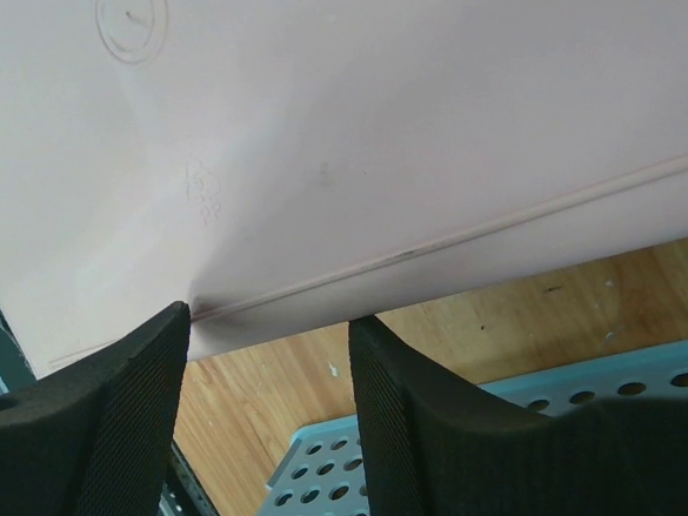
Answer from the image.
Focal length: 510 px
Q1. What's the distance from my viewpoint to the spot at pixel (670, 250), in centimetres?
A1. Around 17.0 centimetres.

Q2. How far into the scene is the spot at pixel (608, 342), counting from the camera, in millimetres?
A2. I'd estimate 187 millimetres.

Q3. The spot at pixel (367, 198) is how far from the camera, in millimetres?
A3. That's 119 millimetres.

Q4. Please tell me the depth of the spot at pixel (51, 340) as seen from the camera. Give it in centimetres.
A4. 17.7 centimetres or so.

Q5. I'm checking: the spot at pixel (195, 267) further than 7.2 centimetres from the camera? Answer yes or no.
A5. Yes.

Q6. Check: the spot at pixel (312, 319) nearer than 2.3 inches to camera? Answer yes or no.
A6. No.

